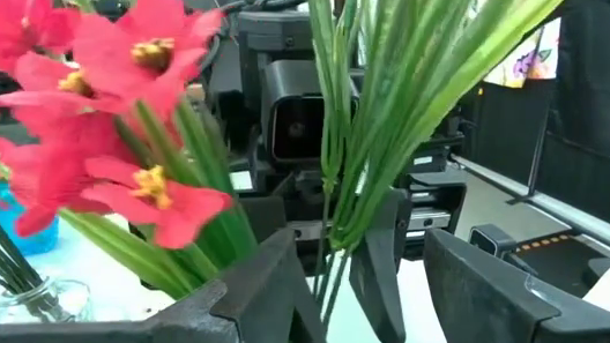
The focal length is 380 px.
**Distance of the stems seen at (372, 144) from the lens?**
about 0.5 ft

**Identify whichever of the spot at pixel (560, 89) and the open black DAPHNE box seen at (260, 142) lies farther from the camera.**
not found

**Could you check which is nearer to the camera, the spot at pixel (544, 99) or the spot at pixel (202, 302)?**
the spot at pixel (202, 302)

